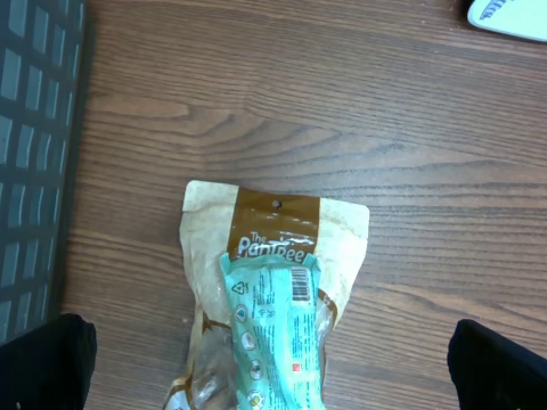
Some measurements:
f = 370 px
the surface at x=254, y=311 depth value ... 25.8 cm
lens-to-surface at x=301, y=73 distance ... 31.8 cm
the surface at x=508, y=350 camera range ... 7.5 cm
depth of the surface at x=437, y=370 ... 31.3 cm
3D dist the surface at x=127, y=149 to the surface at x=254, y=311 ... 17.7 cm
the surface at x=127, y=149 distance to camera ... 31.7 cm
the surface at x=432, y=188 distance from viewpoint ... 31.6 cm
